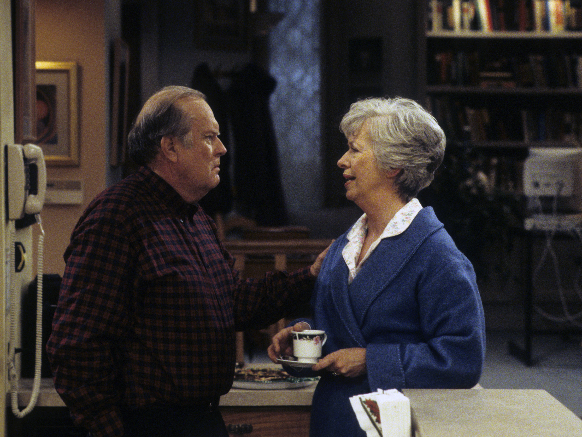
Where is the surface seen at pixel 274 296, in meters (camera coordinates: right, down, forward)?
(-0.05, 0.22, 3.69)

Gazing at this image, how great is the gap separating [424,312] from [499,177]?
897 centimetres

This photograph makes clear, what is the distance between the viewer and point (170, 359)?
298 cm

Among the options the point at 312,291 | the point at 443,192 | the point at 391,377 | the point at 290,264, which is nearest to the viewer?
the point at 391,377

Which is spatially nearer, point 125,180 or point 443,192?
point 125,180

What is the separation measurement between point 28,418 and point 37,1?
3.69 meters

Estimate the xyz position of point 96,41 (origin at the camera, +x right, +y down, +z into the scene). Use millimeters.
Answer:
(-1113, -1014, 7505)

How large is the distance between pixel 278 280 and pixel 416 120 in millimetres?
857

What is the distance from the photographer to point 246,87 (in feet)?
33.5

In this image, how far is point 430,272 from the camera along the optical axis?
9.45 ft

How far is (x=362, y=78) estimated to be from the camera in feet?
37.4

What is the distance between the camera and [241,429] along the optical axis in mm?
4223

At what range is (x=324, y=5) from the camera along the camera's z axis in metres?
11.3

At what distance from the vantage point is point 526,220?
970 centimetres

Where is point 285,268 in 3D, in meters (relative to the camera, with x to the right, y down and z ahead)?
(-0.02, 0.20, 5.32)

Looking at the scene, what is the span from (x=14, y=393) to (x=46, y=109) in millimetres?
3646

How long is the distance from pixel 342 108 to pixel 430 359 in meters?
8.57

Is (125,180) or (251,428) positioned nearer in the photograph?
(125,180)

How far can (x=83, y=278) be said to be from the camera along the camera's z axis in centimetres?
286

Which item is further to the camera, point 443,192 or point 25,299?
point 443,192

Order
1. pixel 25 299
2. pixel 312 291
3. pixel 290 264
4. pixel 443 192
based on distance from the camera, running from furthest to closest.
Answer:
pixel 443 192 > pixel 290 264 > pixel 25 299 > pixel 312 291

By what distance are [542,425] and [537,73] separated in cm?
977

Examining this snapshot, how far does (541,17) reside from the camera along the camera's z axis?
455 inches
